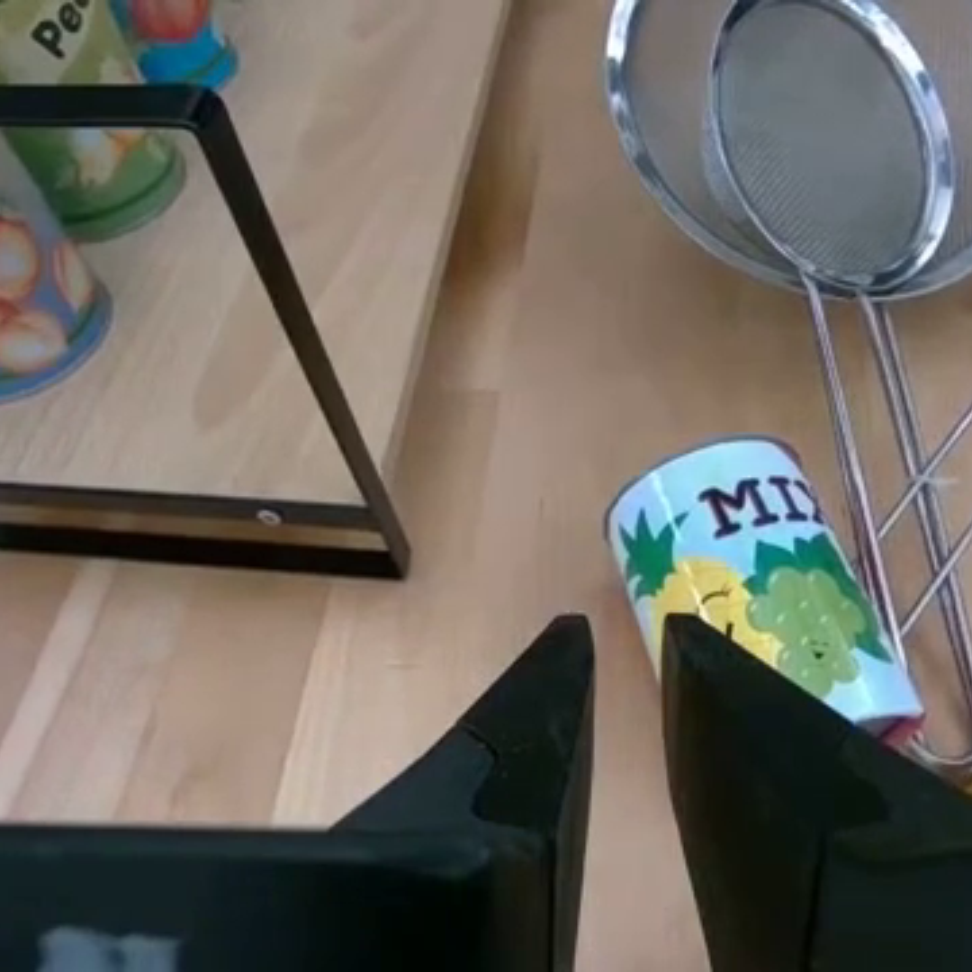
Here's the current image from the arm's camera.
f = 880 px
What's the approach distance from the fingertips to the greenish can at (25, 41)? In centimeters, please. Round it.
22 centimeters

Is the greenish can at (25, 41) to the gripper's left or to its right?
left

